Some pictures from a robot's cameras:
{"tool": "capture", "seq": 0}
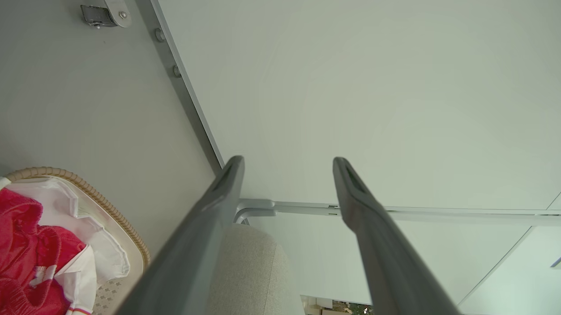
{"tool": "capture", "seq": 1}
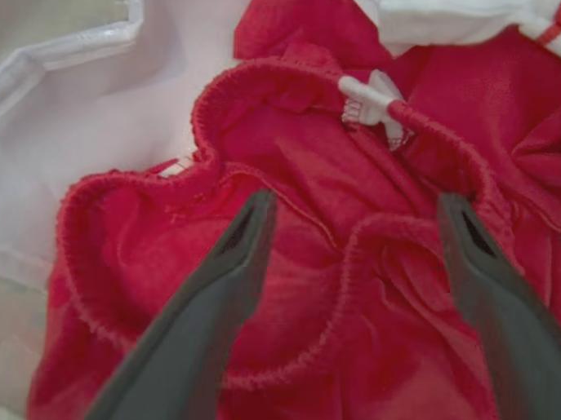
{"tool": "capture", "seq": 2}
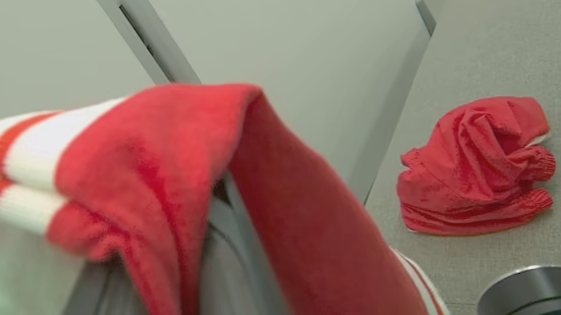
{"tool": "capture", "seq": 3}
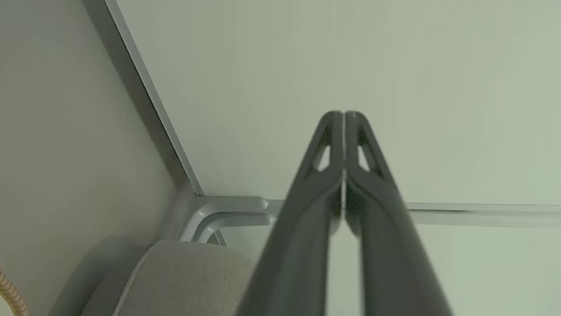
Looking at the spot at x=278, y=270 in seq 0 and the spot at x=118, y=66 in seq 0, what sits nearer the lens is the spot at x=118, y=66 in seq 0.
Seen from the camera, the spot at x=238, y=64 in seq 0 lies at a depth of 57 centimetres.
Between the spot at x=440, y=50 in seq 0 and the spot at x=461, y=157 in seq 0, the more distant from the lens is the spot at x=461, y=157 in seq 0.
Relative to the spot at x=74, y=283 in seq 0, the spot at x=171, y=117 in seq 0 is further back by 37 centimetres.
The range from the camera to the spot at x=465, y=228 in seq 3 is 88 centimetres.
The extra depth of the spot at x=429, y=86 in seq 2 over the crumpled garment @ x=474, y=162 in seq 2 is 33 centimetres.
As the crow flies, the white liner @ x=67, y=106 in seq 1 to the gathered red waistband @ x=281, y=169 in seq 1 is 8 centimetres.
